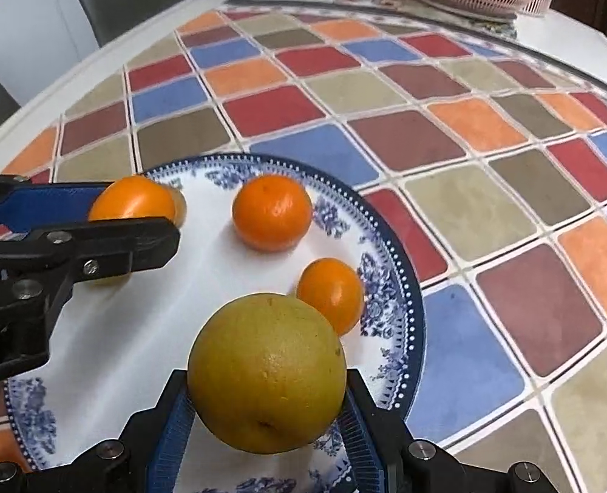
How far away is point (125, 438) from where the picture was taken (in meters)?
0.072

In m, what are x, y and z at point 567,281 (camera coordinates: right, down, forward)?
(0.158, 0.017, 0.183)

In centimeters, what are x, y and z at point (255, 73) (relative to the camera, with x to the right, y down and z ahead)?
(-4.3, -16.7, 33.1)

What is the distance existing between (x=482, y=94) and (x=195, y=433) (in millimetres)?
354

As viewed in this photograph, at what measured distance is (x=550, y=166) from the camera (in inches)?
9.65

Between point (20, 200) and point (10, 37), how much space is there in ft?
3.137

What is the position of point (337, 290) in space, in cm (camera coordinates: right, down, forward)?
(1.4, 1.8, 15.3)

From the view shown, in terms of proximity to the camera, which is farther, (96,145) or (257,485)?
(96,145)

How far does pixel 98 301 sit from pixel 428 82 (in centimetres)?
32.4

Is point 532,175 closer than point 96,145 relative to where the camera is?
Yes

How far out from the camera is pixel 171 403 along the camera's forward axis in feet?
0.287

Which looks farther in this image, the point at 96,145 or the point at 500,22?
the point at 500,22

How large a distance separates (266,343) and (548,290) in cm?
17.4

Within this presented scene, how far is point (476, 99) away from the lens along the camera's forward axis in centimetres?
30.0

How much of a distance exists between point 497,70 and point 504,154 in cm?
17.1

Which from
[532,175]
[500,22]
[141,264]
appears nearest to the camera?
[141,264]

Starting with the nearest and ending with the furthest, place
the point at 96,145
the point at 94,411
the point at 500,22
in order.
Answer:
the point at 94,411 → the point at 96,145 → the point at 500,22

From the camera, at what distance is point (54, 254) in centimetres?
7.6

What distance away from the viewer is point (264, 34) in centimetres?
40.2

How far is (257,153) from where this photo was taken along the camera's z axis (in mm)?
229

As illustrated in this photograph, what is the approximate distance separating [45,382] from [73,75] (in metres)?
0.433

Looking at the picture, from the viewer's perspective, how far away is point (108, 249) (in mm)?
99

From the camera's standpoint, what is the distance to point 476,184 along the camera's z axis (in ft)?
0.754
